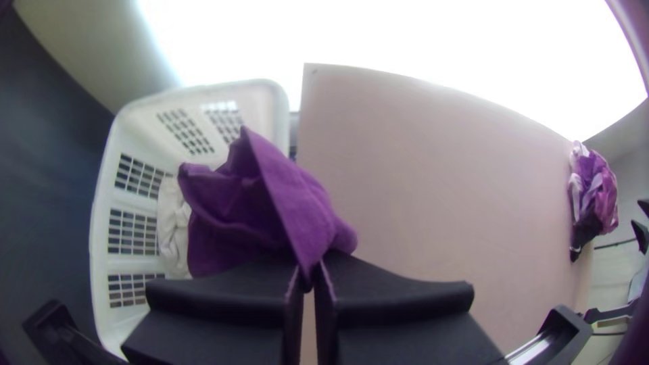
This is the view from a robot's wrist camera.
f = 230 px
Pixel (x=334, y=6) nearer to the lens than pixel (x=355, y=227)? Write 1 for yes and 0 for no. 0
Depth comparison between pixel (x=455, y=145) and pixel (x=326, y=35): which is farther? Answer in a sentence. My answer is pixel (x=326, y=35).
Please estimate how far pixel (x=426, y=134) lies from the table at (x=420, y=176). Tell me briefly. Close to 88 millimetres.
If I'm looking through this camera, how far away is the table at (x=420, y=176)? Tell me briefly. Maybe 358 millimetres.
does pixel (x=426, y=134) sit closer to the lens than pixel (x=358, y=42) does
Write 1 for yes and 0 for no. 1
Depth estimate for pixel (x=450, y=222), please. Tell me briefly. Around 340 millimetres.
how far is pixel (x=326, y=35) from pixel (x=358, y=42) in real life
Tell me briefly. 84 millimetres
